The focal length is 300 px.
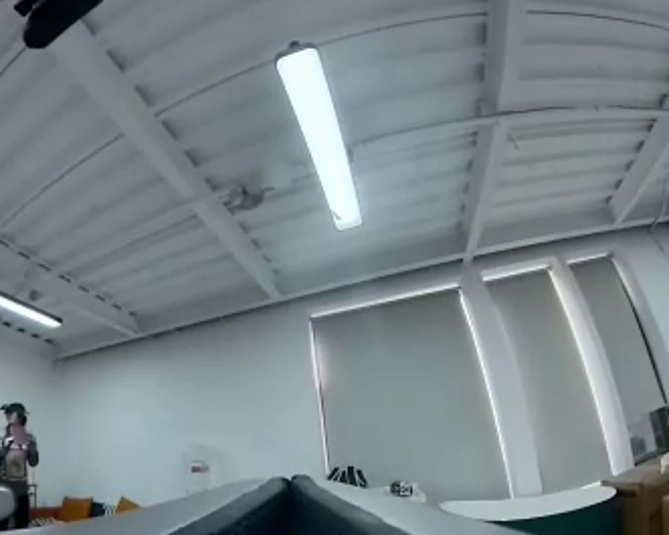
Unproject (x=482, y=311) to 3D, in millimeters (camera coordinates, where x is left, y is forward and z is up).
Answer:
(-1918, 3820, -525)

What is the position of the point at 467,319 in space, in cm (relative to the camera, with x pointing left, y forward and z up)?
(-176.1, 388.8, -64.4)

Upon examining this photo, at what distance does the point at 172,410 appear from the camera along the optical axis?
12.450ft

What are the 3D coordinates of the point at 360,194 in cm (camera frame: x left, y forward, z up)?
(-27.4, 317.0, 74.6)

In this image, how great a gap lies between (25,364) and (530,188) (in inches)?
335.99

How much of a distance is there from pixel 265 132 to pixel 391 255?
2.27m

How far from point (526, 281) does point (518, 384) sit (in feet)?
4.75

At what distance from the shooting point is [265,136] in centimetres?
242.0

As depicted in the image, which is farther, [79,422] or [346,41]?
[79,422]

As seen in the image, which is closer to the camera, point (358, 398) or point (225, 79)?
point (225, 79)

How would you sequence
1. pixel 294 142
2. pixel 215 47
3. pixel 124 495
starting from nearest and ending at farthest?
pixel 215 47
pixel 294 142
pixel 124 495

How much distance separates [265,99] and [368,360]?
3129mm

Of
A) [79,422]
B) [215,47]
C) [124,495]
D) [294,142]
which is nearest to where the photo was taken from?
[215,47]

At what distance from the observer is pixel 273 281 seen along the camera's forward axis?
3.99m

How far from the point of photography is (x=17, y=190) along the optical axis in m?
2.01

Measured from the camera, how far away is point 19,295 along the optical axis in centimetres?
305.6

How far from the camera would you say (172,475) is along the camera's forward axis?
328.5cm

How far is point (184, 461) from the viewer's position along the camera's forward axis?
326.0 centimetres

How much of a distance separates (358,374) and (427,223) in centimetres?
206.6

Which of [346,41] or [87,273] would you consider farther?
[87,273]

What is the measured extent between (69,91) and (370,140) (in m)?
2.27

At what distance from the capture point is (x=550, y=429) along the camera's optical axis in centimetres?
300.4

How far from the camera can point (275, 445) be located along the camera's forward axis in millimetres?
3381
